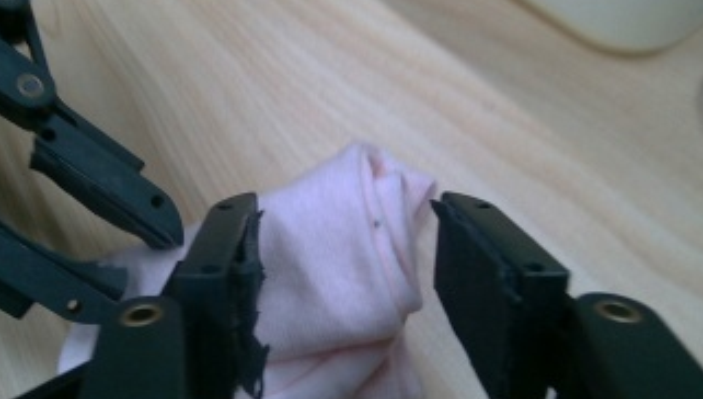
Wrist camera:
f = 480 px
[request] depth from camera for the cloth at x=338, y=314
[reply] 101 mm
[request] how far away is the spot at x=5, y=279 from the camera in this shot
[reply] 92 mm
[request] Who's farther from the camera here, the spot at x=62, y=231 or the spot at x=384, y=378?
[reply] The spot at x=62, y=231
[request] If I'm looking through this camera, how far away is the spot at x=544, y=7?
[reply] 188 mm
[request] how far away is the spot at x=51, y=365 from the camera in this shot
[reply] 122 mm
